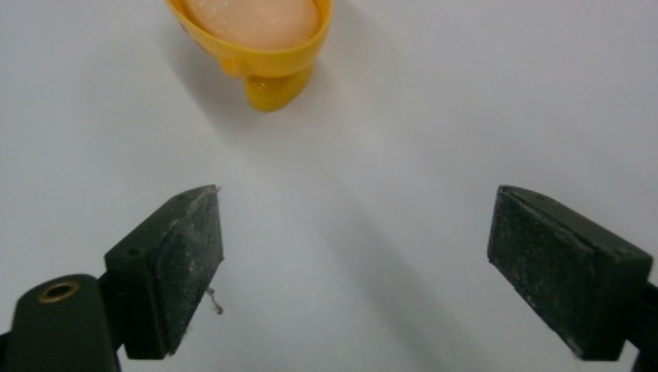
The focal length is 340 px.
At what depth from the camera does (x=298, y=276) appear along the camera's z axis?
155mm

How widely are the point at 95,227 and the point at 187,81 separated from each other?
10.0cm

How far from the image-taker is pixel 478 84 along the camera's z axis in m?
0.193

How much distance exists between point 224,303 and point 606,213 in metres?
0.183

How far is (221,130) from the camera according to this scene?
19.3 cm

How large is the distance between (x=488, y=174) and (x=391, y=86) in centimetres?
7.4

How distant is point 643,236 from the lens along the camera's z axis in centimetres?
15.2

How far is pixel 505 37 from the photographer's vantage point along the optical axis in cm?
20.6

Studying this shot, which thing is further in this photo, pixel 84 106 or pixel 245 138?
pixel 84 106

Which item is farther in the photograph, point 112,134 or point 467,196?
point 112,134

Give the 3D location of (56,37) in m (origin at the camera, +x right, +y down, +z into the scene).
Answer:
(-0.194, -0.107, 0.240)

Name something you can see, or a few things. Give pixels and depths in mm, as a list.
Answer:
- bowl [264,47]: 154 mm

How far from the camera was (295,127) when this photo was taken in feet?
0.621

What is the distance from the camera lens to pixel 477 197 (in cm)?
16.4

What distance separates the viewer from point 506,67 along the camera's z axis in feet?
0.644

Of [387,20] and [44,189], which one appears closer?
[44,189]

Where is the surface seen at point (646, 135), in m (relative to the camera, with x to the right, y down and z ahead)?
(0.164, -0.026, 0.172)

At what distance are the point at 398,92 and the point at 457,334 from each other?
12.9cm
